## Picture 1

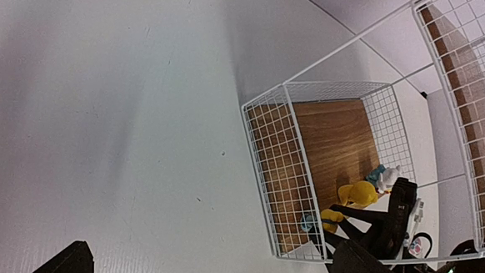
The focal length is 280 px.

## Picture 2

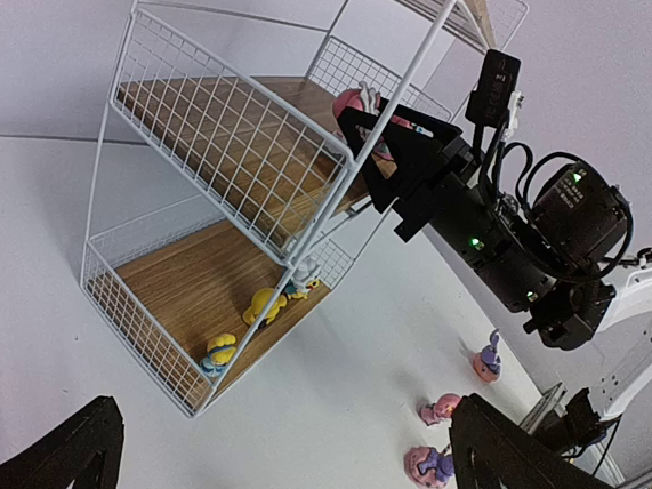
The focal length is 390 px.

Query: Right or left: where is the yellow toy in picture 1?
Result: right
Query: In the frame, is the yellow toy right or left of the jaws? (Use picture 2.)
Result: left
